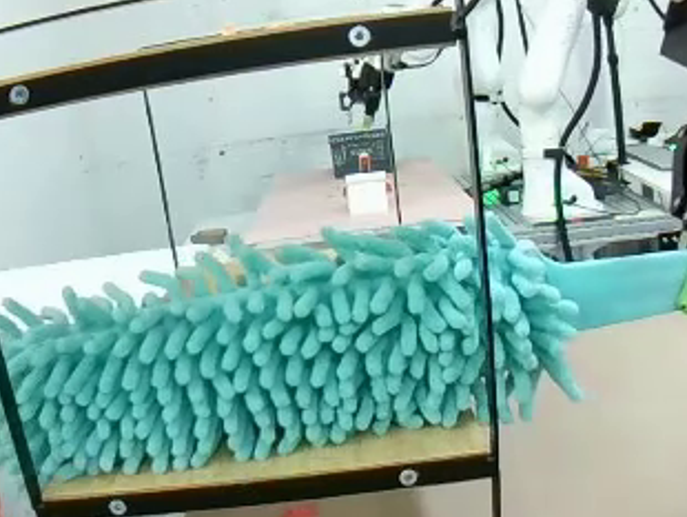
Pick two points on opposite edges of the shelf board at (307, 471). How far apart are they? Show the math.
Actual size ≈ 19.4 cm
Edge pixels: (46, 507), (487, 447)
Apparent size = √((487 − 46)² + (507 − 447)²) = 445 px
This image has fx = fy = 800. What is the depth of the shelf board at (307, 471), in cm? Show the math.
Distance = focal length × actual size / apparent size = 800 × 19.4 / 445 = 34.9 cm
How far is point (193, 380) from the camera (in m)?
0.35
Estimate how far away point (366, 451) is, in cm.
34.1
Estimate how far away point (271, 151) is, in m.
3.45
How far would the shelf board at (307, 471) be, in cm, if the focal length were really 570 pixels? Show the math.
Distance = focal length × actual size / apparent size = 570 × 19.4 / 445 = 24.8 cm
